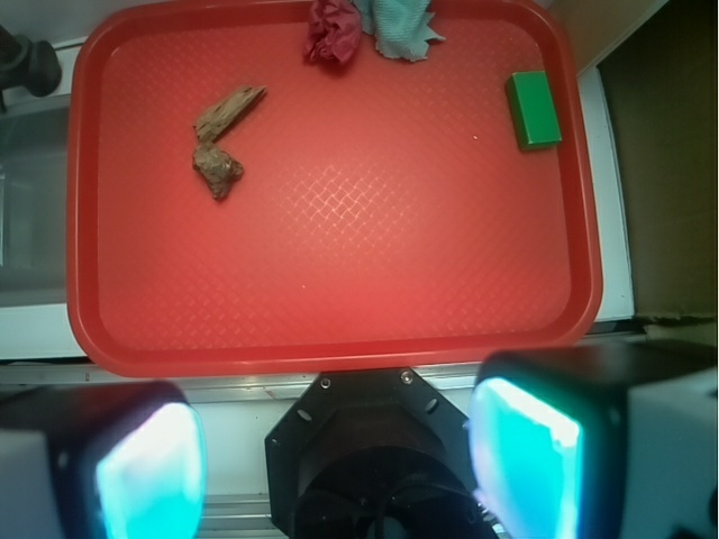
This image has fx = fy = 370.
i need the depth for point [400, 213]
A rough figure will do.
approximately 29 cm
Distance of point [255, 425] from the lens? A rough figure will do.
approximately 28 cm
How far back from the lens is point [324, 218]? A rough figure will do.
approximately 29 cm
